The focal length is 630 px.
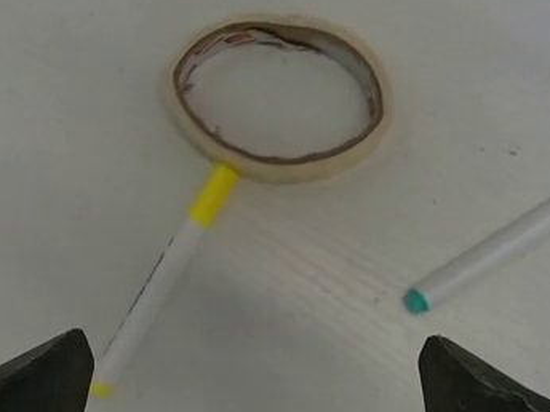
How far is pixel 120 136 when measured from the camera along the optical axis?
30.7 cm

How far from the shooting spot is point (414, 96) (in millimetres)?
310

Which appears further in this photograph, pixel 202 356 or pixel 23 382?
pixel 202 356

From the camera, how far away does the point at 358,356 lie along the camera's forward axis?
291mm

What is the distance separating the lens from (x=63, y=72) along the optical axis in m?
0.31

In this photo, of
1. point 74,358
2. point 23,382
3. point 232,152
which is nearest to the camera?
point 23,382

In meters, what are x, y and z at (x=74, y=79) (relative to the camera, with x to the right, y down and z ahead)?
(-0.097, -0.060, 0.311)

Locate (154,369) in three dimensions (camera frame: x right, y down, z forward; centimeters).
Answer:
(-5.7, 7.7, 29.0)

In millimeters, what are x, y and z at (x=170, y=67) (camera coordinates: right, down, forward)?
(-48, -62, 294)

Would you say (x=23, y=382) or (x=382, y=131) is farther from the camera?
(x=382, y=131)

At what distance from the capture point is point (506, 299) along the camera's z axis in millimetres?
295

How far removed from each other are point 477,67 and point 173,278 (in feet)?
0.59

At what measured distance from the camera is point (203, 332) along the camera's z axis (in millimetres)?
292

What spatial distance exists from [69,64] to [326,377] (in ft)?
0.64

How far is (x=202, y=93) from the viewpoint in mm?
310

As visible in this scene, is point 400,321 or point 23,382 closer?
point 23,382

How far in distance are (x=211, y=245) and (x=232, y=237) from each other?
1.1cm

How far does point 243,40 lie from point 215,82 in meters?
0.02

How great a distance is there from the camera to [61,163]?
0.30m

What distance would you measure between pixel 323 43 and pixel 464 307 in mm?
142

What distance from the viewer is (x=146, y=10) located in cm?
31.6

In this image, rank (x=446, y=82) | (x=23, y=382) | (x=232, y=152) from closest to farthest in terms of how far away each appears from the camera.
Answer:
(x=23, y=382)
(x=232, y=152)
(x=446, y=82)

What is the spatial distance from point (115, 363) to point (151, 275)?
4.4cm
